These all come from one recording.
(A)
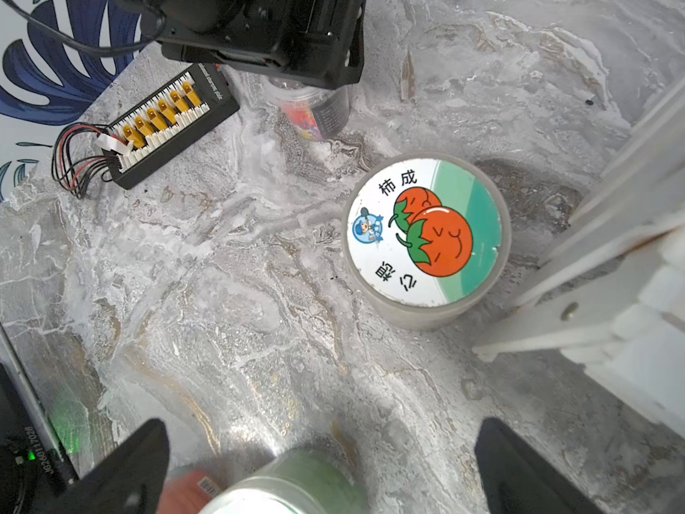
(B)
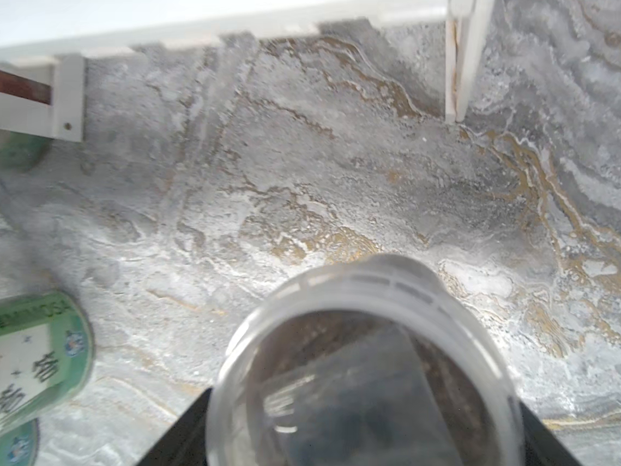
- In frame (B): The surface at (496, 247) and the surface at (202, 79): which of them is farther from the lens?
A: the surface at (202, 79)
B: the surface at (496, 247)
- A
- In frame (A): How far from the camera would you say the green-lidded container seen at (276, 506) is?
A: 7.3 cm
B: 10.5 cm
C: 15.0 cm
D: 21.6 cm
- C
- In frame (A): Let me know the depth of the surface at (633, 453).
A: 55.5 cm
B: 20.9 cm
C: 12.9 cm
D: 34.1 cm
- B
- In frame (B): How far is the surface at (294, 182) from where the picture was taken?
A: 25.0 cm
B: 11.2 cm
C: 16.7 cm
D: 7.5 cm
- A
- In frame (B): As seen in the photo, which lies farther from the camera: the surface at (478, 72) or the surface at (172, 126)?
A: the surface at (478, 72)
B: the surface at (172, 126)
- B
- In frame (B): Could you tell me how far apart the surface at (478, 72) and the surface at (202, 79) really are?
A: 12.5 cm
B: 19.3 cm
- B
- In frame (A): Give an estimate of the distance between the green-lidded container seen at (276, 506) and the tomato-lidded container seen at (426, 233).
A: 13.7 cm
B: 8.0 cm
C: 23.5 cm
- A
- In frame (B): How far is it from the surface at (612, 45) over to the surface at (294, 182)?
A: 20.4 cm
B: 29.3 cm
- A
